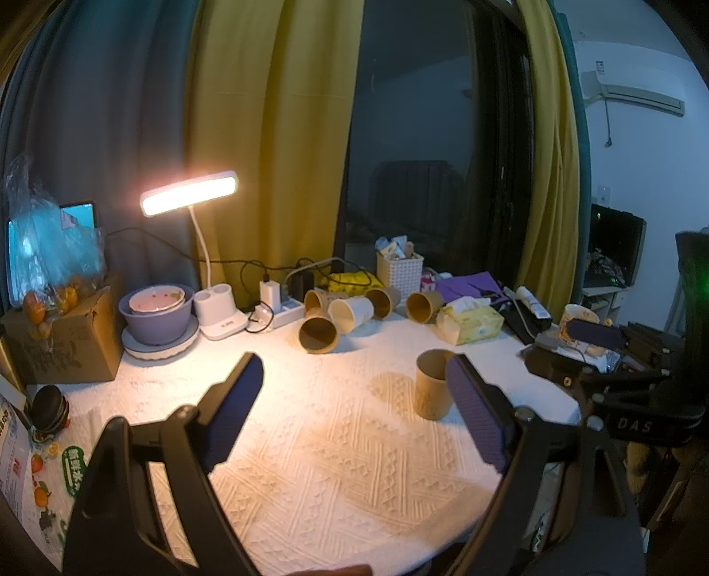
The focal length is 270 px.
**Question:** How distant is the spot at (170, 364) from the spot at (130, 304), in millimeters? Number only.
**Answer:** 137

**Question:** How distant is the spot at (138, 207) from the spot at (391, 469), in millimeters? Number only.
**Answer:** 624

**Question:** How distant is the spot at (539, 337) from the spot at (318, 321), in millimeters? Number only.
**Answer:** 466

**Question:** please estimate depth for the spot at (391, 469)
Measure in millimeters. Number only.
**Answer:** 257

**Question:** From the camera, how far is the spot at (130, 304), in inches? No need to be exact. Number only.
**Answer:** 15

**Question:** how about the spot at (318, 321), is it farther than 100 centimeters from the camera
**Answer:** nope

